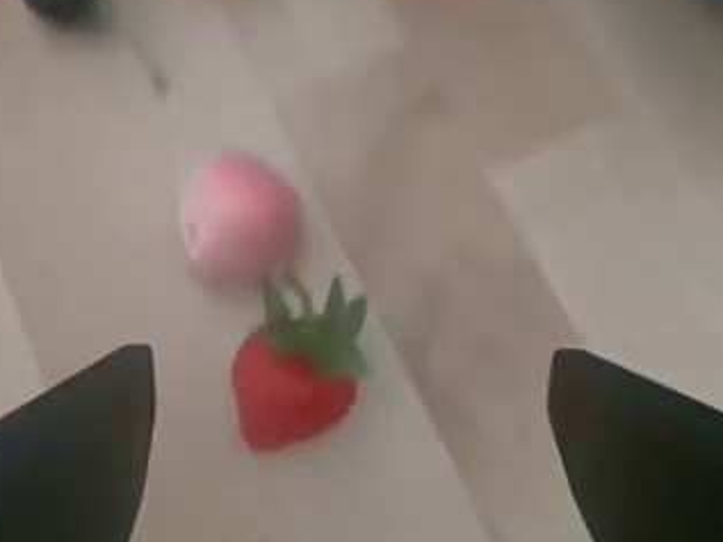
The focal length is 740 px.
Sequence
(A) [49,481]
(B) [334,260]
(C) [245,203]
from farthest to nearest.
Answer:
(B) [334,260], (C) [245,203], (A) [49,481]

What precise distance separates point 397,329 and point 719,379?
3.51 inches

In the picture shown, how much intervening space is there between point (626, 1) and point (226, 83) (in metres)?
0.128

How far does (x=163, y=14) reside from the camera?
0.229 meters

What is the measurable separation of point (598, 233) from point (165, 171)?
12.9 cm

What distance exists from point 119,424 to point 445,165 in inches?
6.16

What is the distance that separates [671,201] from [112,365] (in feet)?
0.600

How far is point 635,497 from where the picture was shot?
0.294 ft

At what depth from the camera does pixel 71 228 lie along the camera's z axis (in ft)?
0.694

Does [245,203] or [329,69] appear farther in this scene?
[329,69]

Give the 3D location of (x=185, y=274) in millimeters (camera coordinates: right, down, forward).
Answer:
(-51, 1, 211)

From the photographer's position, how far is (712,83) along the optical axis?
23.4 cm

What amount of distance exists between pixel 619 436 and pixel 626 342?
0.128 m

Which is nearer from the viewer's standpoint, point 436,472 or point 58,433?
point 58,433

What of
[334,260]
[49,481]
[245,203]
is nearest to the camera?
[49,481]

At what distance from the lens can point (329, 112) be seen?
22.5 cm

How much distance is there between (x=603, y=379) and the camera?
9.7 centimetres

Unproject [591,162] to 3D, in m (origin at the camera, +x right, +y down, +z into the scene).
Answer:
(0.068, -0.032, 0.225)

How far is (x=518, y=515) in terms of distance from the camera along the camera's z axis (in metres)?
0.201

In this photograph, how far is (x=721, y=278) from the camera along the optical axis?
21.9 cm

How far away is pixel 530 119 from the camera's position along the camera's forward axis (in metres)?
0.228

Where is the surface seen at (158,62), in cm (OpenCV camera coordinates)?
(-6.4, -6.5, 22.5)
